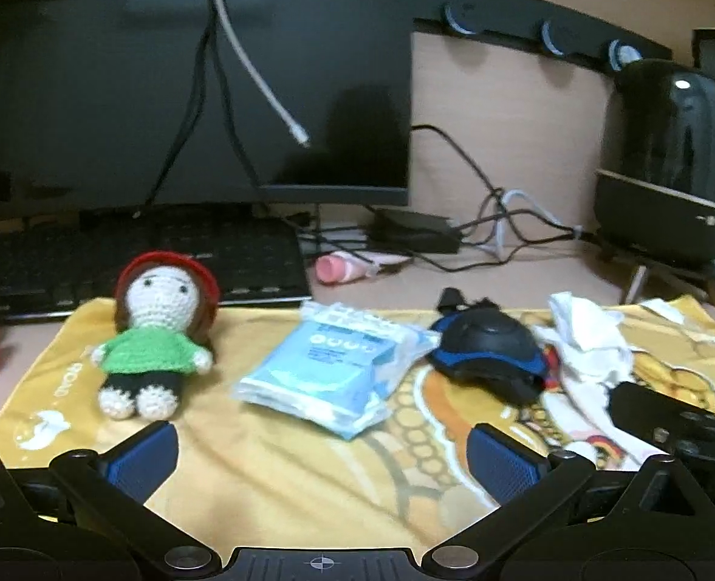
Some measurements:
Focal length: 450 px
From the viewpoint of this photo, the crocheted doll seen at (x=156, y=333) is 27.6 cm away.
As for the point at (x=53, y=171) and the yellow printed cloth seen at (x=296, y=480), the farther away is the point at (x=53, y=171).
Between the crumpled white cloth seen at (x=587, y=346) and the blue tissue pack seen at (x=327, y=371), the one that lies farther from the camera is the crumpled white cloth.
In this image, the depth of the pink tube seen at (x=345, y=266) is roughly 46.7 cm.
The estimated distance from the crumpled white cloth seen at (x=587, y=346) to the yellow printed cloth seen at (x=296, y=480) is 25.9 cm.
